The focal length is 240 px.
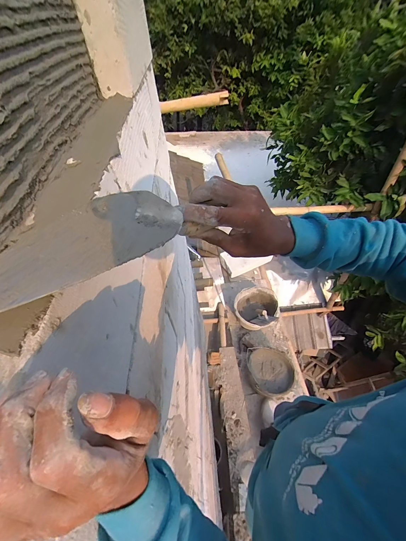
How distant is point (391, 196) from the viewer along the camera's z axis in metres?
2.110

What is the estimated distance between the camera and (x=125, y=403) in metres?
0.154

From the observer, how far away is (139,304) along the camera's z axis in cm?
43.3

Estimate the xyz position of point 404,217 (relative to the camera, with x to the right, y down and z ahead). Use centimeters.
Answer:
(174.6, -45.5, 211.8)

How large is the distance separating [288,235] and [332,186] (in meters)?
2.575

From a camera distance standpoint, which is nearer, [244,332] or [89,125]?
[89,125]

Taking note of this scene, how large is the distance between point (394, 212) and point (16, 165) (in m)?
2.659

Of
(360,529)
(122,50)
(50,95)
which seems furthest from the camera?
(122,50)

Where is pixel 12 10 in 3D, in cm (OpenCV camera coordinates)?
(-23.2, -31.7, 29.8)

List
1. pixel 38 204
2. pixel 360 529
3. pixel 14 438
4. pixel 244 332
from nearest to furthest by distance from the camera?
pixel 14 438 → pixel 360 529 → pixel 38 204 → pixel 244 332

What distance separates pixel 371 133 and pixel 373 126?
0.078 m

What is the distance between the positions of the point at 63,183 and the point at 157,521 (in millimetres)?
379

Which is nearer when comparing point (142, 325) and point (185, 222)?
point (185, 222)

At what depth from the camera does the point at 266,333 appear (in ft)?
4.884

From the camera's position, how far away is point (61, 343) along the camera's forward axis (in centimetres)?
20.8

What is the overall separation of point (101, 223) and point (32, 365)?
0.117 m

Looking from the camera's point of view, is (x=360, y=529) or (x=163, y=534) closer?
(x=360, y=529)

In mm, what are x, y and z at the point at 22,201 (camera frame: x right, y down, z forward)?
(-208, -79, 283)

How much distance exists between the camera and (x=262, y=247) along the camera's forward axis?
0.311m

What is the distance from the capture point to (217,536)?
27.1 cm

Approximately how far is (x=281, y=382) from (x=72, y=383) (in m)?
1.261

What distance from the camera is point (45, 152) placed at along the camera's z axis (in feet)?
1.105

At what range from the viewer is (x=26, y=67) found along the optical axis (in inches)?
12.23
